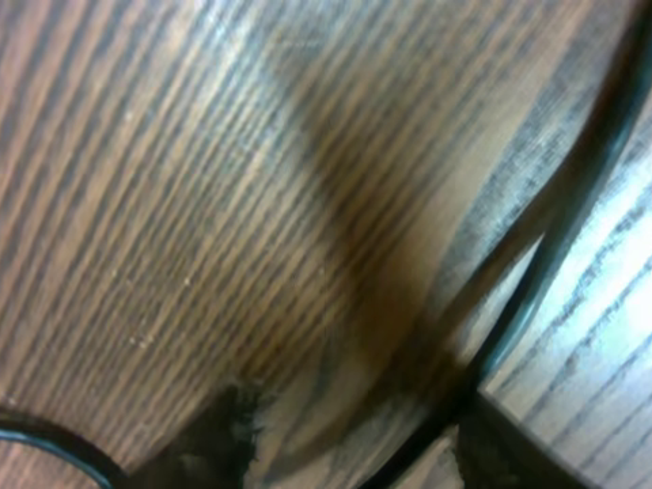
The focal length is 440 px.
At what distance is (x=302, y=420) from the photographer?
4.13 inches

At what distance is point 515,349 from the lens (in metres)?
0.091

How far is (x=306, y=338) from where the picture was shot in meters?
0.097

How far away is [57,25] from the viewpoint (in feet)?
0.264

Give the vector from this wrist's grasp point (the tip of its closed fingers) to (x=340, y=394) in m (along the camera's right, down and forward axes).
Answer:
(-0.005, 0.000, 0.006)

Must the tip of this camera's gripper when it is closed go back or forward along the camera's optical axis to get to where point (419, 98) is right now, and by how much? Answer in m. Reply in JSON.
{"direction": "back", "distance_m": 0.018}

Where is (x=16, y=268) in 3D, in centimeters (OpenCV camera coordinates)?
(-6.6, 0.5, 9.9)

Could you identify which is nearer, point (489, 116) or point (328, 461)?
point (489, 116)

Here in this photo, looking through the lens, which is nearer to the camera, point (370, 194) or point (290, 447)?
point (370, 194)

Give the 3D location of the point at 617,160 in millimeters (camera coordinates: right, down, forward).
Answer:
(53, -15, 75)

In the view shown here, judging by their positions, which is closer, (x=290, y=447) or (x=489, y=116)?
(x=489, y=116)

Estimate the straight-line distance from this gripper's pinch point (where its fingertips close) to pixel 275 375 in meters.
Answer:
0.021

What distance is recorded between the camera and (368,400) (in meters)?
0.101

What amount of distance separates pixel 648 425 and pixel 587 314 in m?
0.034

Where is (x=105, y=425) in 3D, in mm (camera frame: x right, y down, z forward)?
(-54, 44, 113)

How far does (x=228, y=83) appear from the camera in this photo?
0.263 ft

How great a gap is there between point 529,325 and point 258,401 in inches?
2.49

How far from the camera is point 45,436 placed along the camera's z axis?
116mm

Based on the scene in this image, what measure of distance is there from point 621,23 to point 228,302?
89 mm

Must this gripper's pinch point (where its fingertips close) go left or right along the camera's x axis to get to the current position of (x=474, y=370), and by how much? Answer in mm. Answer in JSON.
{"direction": "right", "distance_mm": 25}

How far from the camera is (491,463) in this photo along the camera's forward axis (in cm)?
6.7

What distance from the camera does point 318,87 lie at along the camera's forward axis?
78 mm

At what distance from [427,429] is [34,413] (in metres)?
0.096

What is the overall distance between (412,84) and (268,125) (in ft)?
0.088

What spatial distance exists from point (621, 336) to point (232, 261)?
0.083 m
